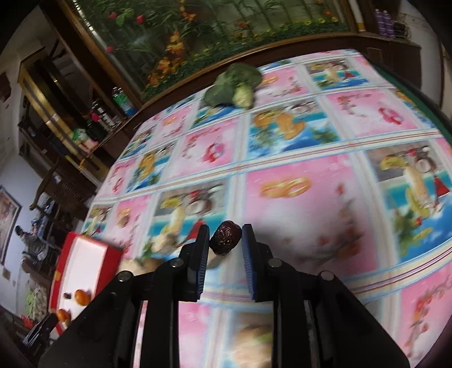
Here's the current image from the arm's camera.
In reality, the dark red date is 18 mm wide.
Along the camera's viewing axis, the flowered tablecloth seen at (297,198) is 158 mm out.
